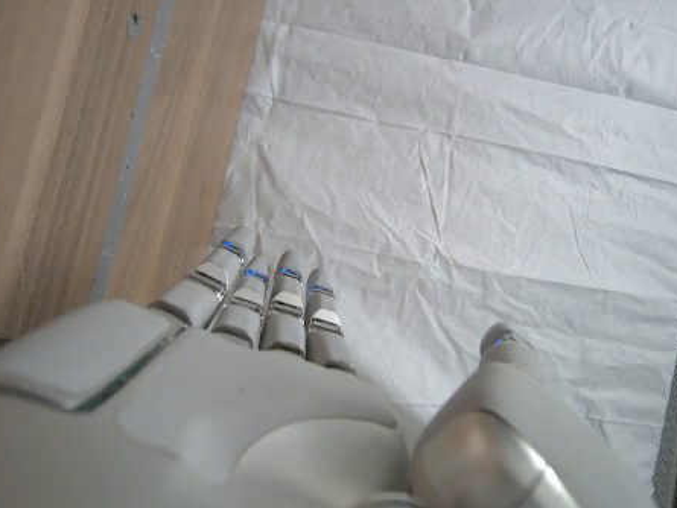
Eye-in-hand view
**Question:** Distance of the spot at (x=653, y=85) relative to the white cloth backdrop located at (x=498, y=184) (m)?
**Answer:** 0.329 meters

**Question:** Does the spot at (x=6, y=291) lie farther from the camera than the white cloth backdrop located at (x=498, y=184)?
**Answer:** no

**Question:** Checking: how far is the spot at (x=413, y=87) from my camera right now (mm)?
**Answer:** 558 millimeters

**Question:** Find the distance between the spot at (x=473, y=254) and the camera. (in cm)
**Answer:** 54.5 centimeters

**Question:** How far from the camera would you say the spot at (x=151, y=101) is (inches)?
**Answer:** 10.6 inches

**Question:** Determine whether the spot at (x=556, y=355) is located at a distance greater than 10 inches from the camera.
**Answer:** yes

